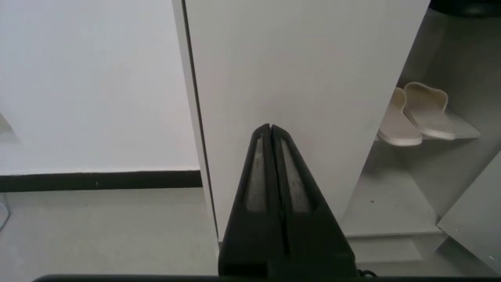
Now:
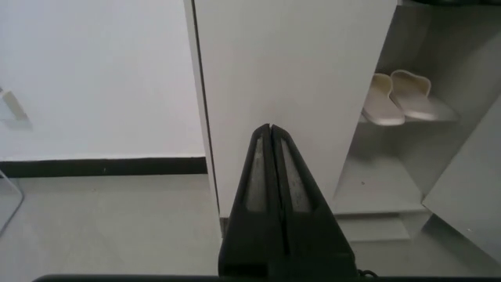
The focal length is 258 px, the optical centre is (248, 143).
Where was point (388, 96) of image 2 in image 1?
[402, 111]
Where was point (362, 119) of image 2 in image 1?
[374, 137]
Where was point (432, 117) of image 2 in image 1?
[451, 135]
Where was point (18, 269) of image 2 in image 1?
out of view
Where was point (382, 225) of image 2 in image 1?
[392, 245]
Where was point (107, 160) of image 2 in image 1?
[99, 174]
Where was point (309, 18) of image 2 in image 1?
[321, 31]
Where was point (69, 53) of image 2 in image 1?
[55, 63]
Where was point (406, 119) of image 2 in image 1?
[423, 138]
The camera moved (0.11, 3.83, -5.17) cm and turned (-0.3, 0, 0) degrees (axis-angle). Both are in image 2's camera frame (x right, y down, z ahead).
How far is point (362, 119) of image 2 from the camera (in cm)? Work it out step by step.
Match in image 1: (374, 137)
Lens distortion: small
With the camera's turn undone = (374, 137) rotated by (0.3, 0, 0) degrees = (374, 136)
Shift in y = 136 - 119 = 17 px
Pixels from centre = 136 - 143 = -7 px
Depth = (focal length * move down - pixels from centre * move ahead) / shift = (258 * 3.83 - (-7) * (-5.17)) / 17 = (988.14 - 36.19) / 17 = 951.95 / 17 = 56.0 cm
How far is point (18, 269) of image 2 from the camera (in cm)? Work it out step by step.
Match in image 1: out of view, so can't triangulate
Estimated depth ≈ 71.0 cm
